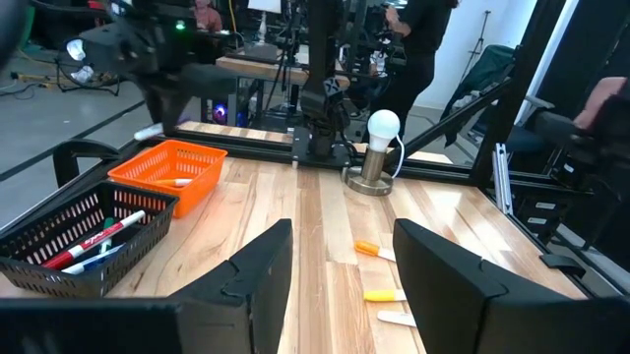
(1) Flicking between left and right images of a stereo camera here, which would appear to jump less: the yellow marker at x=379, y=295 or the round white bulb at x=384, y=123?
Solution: The round white bulb
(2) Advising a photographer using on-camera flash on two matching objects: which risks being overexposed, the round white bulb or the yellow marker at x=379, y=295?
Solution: The yellow marker
